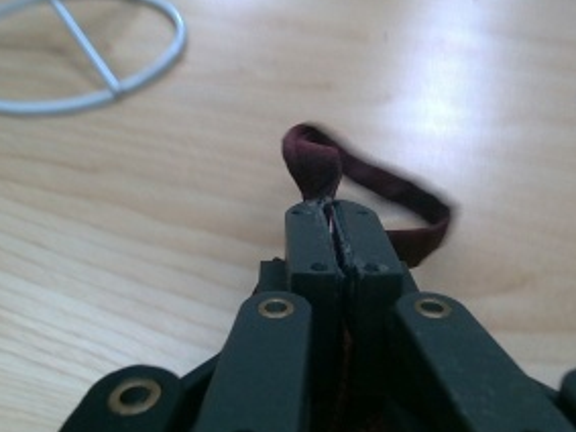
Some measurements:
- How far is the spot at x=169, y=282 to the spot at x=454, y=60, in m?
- Roughly 0.209 m.
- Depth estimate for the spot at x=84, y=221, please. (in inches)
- Roughly 7.1 in.
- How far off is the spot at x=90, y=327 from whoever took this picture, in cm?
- Roughly 15.0 cm.
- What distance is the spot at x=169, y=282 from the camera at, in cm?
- Roughly 16.2 cm.
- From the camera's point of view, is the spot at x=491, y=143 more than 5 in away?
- Yes.
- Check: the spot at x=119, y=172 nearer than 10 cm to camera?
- No.
